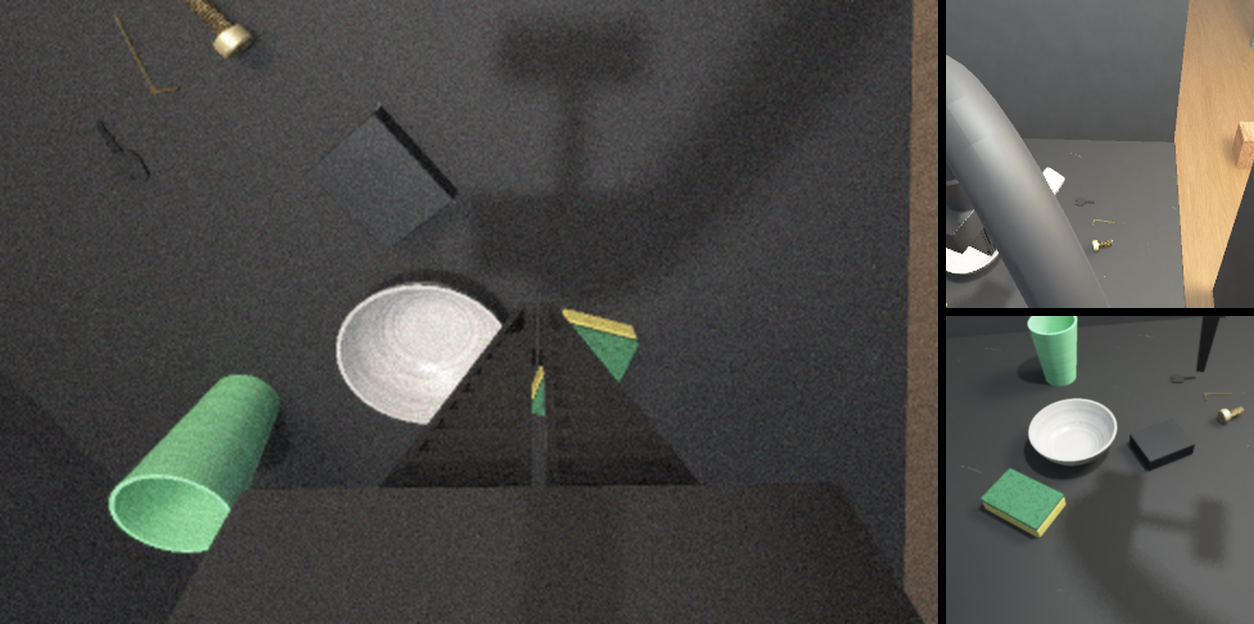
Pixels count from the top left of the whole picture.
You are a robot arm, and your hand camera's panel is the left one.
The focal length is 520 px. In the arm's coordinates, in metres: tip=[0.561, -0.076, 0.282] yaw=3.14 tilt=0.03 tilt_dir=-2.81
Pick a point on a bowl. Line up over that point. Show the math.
Bowl: at (413, 347)
Spot straight below the gripper: (525, 130)
Gap right in the image ≈ -0.100 m
Gap up in the image ≈ -0.186 m
Image right, in the arm's axes = (cos(yaw), sin(yaw)) = (cos(3.14), sin(3.14)) = (-1.000, 0.002)
Image up, in the arm's axes = (-sin(yaw), cos(yaw)) = (-0.002, -1.000)
Move = gap right * image right + gap up * image up = -0.100 * (-1.000, 0.002) + (-0.186) * (-0.002, -1.000) = (0.100, 0.186) m
Goal = tip + move = (0.561, -0.076) + (0.100, 0.186) = (0.661, 0.110) m
Distance to move = sqrt(0.100^2 + 0.186^2) = 0.211 m
Already lined up (within 0.02 m)? 0.211 >= 0.02, so no
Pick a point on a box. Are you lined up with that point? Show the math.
Box: at (383, 178)
Spot straight below the gripper: (525, 130)
Gap right in the image ≈ -0.099 m
Gap up in the image ≈ -0.025 m
Image right, in the arm's axes = (cos(yaw), sin(yaw)) = (cos(3.14), sin(3.14)) = (-1.000, 0.002)
Image up, in the arm's axes = (-sin(yaw), cos(yaw)) = (-0.002, -1.000)
Move = gap right * image right + gap up * image up = -0.099 * (-1.000, 0.002) + (-0.025) * (-0.002, -1.000) = (0.099, 0.025) m
Goal = tip + move = (0.561, -0.076) + (0.099, 0.025) = (0.660, -0.051) m
Distance to move = sqrt(0.099^2 + 0.025^2) = 0.102 m
Lined up (within 0.02 m)? 0.102 >= 0.02, so no
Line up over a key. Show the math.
Key: at (123, 161)
Spot straight below the gripper: (525, 130)
Gap right in the image ≈ -0.285 m
Gap up in the image ≈ -0.014 m
Image right, in the arm's axes = (cos(yaw), sin(yaw)) = (cos(3.14), sin(3.14)) = (-1.000, 0.002)
Image up, in the arm's axes = (-sin(yaw), cos(yaw)) = (-0.002, -1.000)
Move = gap right * image right + gap up * image up = -0.285 * (-1.000, 0.002) + (-0.014) * (-0.002, -1.000) = (0.285, 0.013) m
Goal = tip + move = (0.561, -0.076) + (0.285, 0.013) = (0.846, -0.063) m
Distance to move = sqrt(0.285^2 + 0.013^2) = 0.285 m
Already lined up (within 0.02 m)? 0.285 >= 0.02, so no
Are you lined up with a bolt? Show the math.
Bolt: at (218, 22)
Spot straight below the gripper: (525, 130)
Gap right in the image ≈ -0.186 m
Gap up in the image ≈ 0.075 m
Image right, in the arm's axes = (cos(yaw), sin(yaw)) = (cos(3.14), sin(3.14)) = (-1.000, 0.002)
Image up, in the arm's axes = (-sin(yaw), cos(yaw)) = (-0.002, -1.000)
Move = gap right * image right + gap up * image up = -0.186 * (-1.000, 0.002) + 0.075 * (-0.002, -1.000) = (0.186, -0.075) m
Goal = tip + move = (0.561, -0.076) + (0.186, -0.075) = (0.747, -0.151) m
Distance to move = sqrt(0.186^2 + (-0.075)^2) = 0.201 m
Lined up (within 0.02 m)? 0.201 >= 0.02, so no
